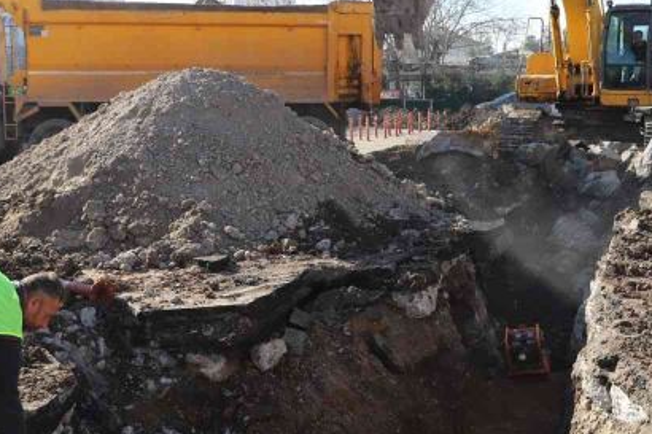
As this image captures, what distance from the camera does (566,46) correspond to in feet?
46.5

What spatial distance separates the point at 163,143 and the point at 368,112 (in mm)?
7739

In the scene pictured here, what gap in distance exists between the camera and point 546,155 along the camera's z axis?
13682 millimetres

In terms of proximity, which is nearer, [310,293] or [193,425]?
[193,425]

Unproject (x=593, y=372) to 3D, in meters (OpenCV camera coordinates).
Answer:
(1.53, 0.89, 5.29)

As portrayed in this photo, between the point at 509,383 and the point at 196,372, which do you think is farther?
the point at 509,383

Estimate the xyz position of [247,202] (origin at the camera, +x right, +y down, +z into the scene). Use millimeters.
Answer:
(-695, -130, 8354)

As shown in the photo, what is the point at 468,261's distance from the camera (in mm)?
8338

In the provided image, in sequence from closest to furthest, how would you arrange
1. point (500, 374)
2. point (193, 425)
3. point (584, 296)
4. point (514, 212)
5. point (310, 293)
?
point (193, 425), point (310, 293), point (500, 374), point (584, 296), point (514, 212)

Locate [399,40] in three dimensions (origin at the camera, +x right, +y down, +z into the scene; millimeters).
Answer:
(703, -1673, 8761)

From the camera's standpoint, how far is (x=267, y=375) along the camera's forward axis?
5.71m

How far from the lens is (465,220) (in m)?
9.68

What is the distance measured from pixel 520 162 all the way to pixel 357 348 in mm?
7821

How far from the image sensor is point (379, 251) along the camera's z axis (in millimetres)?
7836

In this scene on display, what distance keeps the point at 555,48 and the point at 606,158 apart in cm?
186

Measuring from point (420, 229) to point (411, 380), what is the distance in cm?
243

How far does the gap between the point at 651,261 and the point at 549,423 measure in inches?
60.7

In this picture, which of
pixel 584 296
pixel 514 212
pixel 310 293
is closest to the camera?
pixel 310 293

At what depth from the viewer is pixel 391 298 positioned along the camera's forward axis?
6.88 meters

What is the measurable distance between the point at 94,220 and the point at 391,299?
2.70 m

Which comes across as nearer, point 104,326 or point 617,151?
point 104,326

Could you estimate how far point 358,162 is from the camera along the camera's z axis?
10151mm

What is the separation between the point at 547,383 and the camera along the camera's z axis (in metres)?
7.62
